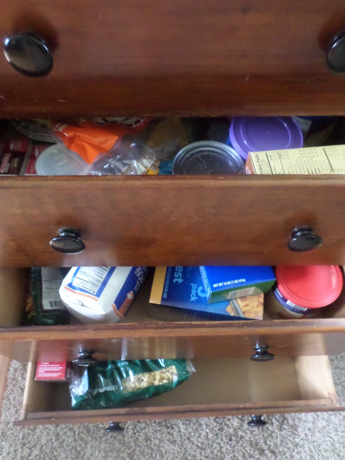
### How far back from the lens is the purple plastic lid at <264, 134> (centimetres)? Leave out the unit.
91.3

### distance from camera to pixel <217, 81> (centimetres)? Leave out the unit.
72.0

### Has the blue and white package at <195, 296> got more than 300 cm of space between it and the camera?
no

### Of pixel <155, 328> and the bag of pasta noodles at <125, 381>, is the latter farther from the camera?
yes

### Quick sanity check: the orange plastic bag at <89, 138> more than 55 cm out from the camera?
yes

